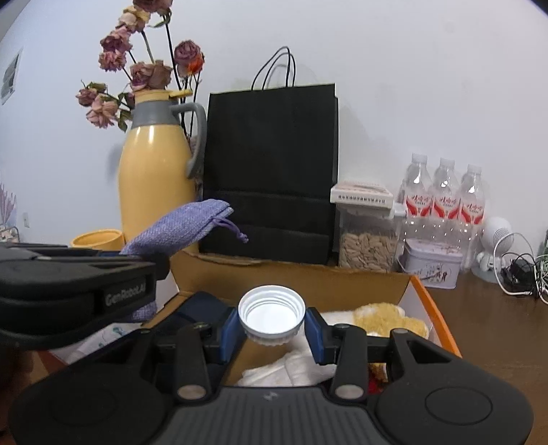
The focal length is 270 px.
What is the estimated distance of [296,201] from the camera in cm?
46.8

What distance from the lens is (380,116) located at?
0.497m

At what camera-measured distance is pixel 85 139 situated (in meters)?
0.759

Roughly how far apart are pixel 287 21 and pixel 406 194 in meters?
0.474

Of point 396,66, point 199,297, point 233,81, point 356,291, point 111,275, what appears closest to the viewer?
point 111,275

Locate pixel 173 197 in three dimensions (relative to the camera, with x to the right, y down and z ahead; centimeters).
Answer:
(-16.1, -4.2, 40.9)

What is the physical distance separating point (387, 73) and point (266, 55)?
270 mm

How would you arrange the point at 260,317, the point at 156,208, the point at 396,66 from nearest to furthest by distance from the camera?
the point at 260,317 → the point at 156,208 → the point at 396,66

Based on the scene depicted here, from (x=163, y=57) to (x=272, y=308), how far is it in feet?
2.499

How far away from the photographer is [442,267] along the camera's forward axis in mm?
389

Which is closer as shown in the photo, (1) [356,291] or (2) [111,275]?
(2) [111,275]

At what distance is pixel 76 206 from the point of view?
0.839 meters

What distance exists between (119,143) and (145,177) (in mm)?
468

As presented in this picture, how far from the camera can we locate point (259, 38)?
52.7 centimetres

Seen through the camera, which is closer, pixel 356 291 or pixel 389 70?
pixel 356 291

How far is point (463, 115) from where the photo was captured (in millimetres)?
433

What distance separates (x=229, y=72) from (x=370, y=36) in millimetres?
336

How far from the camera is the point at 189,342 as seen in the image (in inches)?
3.08

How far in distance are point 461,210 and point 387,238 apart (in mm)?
195

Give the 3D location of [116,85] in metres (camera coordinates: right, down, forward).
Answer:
(-0.501, -0.460, 0.675)

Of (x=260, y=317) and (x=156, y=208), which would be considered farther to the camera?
(x=156, y=208)

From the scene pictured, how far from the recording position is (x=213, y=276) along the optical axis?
339mm

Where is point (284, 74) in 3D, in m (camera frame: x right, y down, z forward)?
(0.023, -0.331, 0.531)
